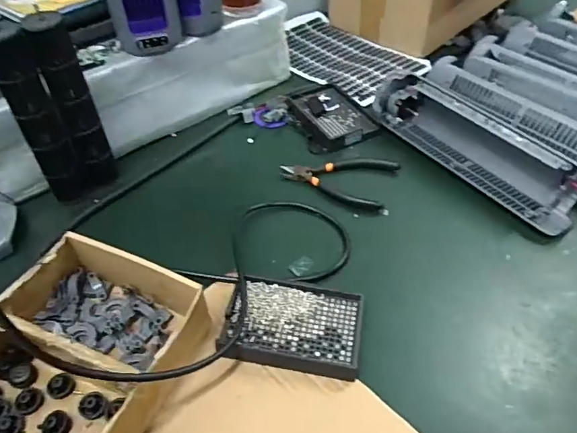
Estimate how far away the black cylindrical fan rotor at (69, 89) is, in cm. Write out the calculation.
Opposite edges: (39, 12), (104, 184)
Physical span ≈ 22.2 cm
Span in pixels = √((104 - 39)² + (184 - 12)²) = 184 px
Focal length ≈ 470 px
Distance = focal length × physical span / span in pixels = 470 × 22.2 / 184 = 56.7 cm
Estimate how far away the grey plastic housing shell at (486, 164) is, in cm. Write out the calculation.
Opposite edges: (378, 91), (571, 222)
Physical span ≈ 31.2 cm
Span in pixels = √((571 - 378)² + (222 - 91)²) = 233 px
Distance = focal length × physical span / span in pixels = 470 × 31.2 / 233 = 62.9 cm
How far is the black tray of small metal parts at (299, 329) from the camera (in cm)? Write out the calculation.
Opposite edges: (225, 313), (361, 338)
Physical span ≈ 13.7 cm
Span in pixels = √((361 - 225)² + (338 - 313)²) = 138 px
Distance = focal length × physical span / span in pixels = 470 × 13.7 / 138 = 46.7 cm
